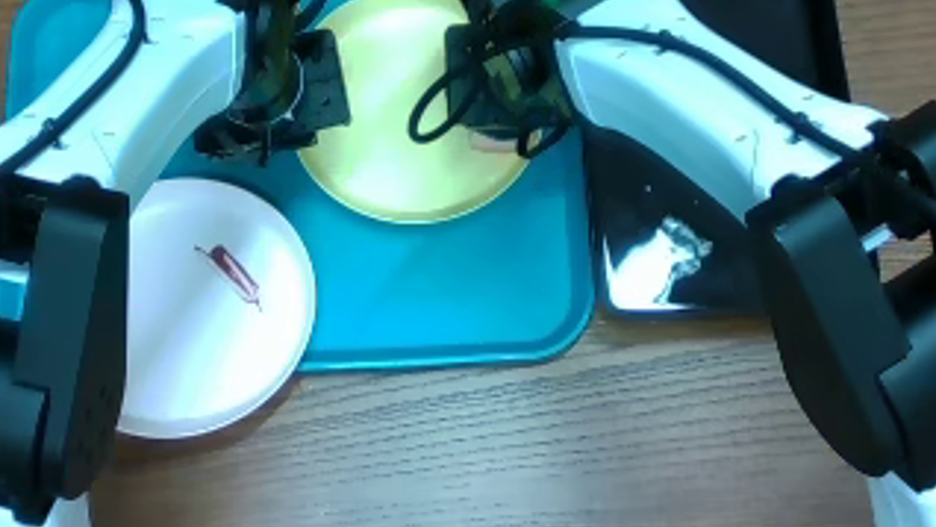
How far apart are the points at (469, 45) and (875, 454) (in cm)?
41.5
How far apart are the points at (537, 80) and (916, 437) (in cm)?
26.6
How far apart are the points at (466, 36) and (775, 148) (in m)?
0.350
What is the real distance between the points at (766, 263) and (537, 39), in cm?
20.3
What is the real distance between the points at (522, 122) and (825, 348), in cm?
37.1
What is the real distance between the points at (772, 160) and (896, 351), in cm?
8.7
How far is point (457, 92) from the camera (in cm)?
86.3
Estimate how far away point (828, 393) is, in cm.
53.7
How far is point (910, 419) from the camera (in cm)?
51.5
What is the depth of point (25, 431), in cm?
49.8
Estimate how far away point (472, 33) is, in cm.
86.7
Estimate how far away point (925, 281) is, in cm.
53.9
